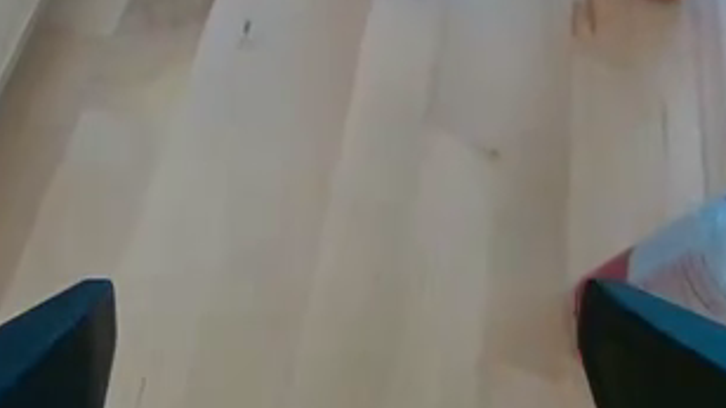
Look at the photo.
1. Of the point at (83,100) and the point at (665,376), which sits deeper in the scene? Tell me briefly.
The point at (83,100) is the farther one.
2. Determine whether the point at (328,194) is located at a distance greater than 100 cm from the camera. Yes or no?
No.
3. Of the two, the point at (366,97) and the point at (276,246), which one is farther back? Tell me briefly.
The point at (366,97) is further away.
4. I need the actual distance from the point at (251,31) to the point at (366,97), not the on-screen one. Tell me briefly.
approx 7.9 cm
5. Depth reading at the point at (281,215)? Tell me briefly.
Around 40.2 cm.
